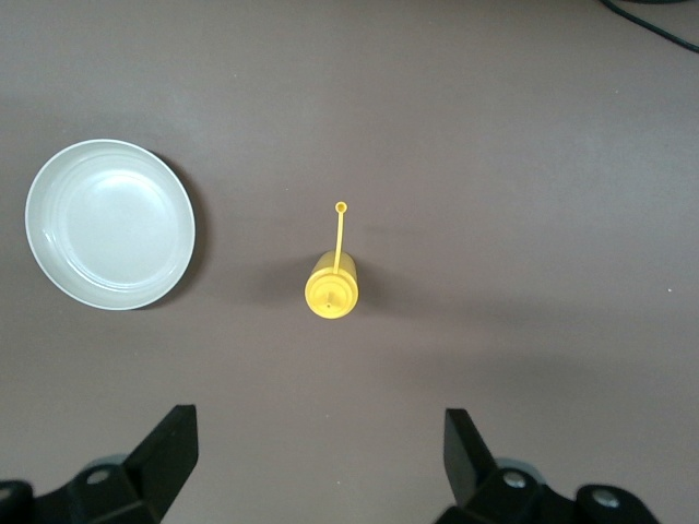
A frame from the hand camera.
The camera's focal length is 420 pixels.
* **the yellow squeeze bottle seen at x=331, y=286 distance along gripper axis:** 20.7 centimeters
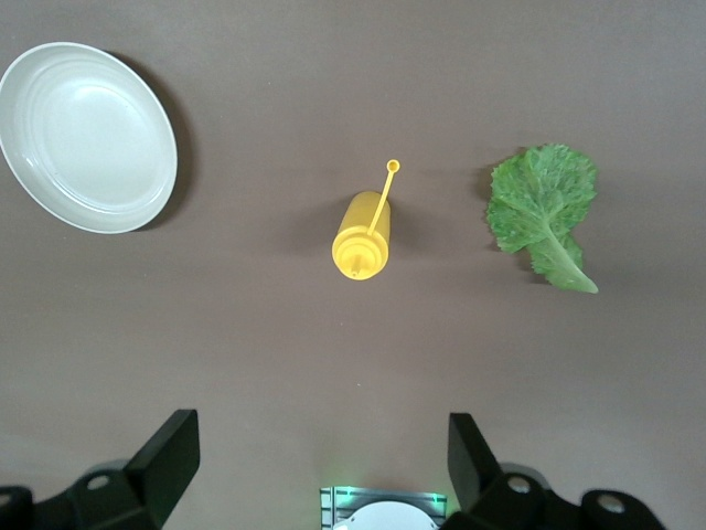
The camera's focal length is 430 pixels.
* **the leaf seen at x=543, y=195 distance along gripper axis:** 29.2 centimeters
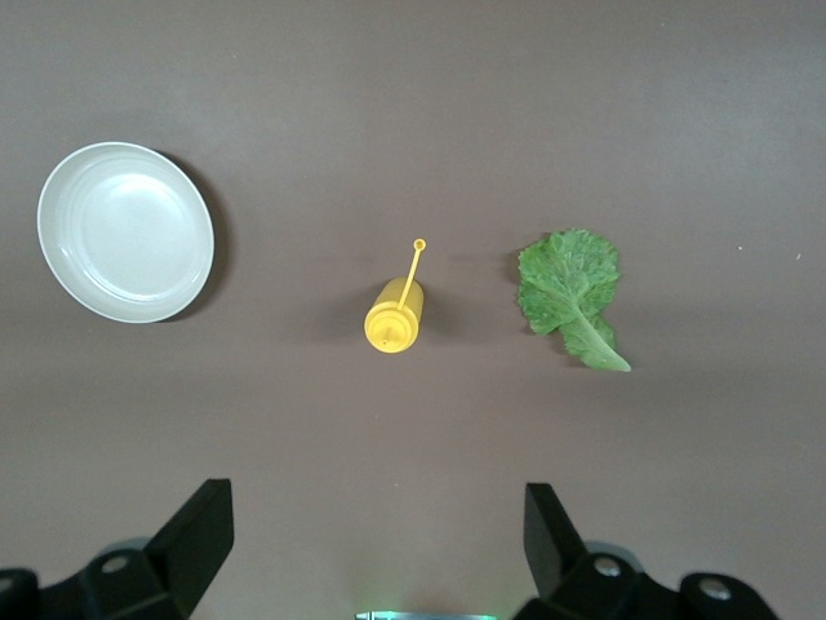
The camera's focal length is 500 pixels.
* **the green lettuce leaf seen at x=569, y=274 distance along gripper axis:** 38.5 centimeters
